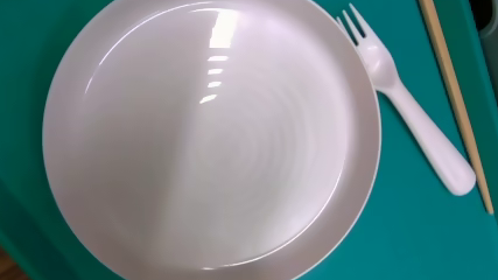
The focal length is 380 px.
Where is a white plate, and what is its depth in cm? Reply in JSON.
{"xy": [212, 123], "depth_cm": 22.3}
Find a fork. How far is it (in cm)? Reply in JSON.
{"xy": [448, 161], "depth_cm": 25.9}
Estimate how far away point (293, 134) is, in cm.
23.4
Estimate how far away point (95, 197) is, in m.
0.213
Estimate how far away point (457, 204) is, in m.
0.280
